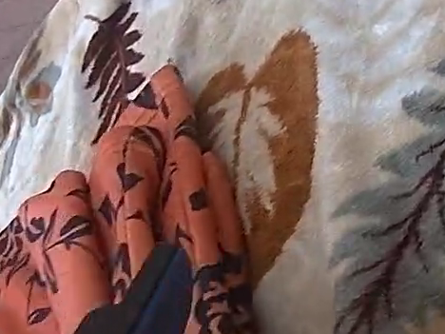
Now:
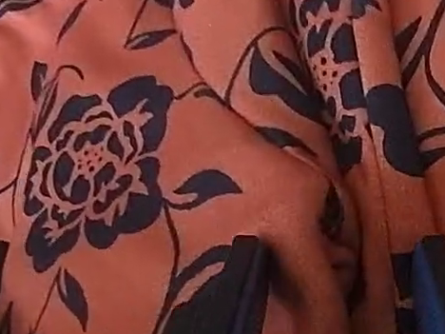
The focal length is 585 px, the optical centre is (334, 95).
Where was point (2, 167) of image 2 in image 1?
out of view
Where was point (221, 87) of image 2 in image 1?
out of view
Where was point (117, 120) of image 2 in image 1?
out of view
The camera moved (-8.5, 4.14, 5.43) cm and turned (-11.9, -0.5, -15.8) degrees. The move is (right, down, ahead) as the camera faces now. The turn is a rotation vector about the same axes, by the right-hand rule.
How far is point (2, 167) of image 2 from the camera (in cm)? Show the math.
Match in image 1: out of view, so can't triangulate
Estimated depth: about 22.1 cm
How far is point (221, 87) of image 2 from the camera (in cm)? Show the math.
Match in image 1: out of view, so can't triangulate
Estimated depth: about 16.3 cm
